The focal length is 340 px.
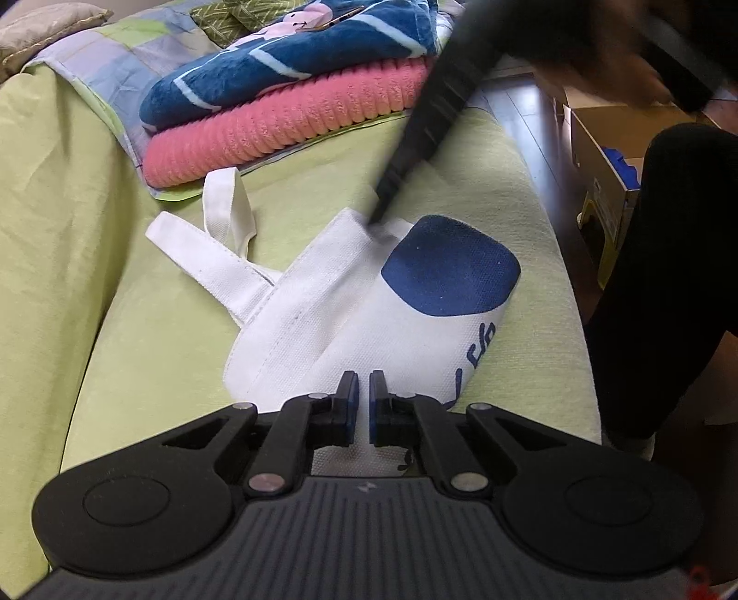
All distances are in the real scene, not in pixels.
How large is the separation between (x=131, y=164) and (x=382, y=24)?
44.6cm

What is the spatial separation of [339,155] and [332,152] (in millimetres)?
17

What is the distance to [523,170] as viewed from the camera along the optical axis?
288 mm

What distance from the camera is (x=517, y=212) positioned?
0.25 metres

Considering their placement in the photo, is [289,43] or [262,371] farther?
[289,43]

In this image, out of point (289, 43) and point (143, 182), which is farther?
point (143, 182)

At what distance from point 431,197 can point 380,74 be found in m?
0.19

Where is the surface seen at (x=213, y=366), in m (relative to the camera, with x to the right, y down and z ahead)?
(-0.129, 0.054, 0.259)

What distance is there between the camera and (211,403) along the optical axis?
239mm

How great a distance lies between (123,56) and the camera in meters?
0.38

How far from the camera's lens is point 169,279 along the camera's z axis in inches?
14.45

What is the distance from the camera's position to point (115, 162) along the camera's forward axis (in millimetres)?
401

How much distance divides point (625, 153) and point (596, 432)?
565 millimetres

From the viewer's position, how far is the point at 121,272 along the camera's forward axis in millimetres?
438

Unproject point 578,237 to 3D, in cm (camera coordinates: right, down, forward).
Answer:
(45.0, -13.8, 64.5)

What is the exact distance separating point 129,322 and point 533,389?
17.01 inches

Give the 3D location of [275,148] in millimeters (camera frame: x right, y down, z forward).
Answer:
(-131, -209, 427)

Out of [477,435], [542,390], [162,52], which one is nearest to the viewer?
[477,435]

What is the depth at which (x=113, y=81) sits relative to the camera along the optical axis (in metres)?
0.36

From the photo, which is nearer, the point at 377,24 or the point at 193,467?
the point at 193,467

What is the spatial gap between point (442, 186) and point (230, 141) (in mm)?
303

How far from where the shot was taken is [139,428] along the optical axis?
10.07 inches

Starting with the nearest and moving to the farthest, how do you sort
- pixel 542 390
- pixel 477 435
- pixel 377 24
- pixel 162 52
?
pixel 477 435 < pixel 542 390 < pixel 377 24 < pixel 162 52
